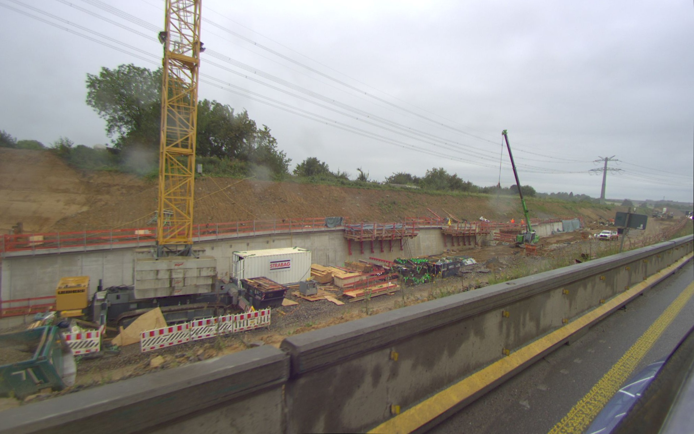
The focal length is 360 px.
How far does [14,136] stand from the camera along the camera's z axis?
208ft

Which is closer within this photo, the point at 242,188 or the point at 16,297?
the point at 16,297

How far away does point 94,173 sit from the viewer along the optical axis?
45286mm

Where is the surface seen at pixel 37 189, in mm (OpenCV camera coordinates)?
(-36618, -2688, 43093)

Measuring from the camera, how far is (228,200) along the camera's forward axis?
4149 cm

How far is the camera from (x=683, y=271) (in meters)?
9.36

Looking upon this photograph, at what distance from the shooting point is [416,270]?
117 feet

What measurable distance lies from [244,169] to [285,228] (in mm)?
15775

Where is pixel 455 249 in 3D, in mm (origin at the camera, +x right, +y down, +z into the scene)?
(17394, 5341, 54971)

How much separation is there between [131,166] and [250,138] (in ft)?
58.8

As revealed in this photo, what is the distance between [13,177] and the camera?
43.8 meters

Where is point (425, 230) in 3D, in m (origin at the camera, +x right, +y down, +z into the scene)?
(12.33, 2.50, 52.94)

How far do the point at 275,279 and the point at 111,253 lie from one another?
510 inches

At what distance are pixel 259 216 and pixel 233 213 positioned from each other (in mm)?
2785

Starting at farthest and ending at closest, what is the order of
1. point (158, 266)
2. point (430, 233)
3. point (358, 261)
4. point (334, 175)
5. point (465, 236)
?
point (334, 175), point (465, 236), point (430, 233), point (358, 261), point (158, 266)

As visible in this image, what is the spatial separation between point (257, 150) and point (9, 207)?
3270 cm

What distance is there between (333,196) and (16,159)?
40.6 meters

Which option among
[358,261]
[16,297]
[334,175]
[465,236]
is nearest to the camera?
[16,297]

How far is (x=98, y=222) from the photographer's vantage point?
30982 millimetres

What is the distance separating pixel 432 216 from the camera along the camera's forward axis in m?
53.3

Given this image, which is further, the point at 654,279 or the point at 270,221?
the point at 270,221

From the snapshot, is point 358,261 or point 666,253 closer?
point 666,253

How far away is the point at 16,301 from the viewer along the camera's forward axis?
80.3 ft
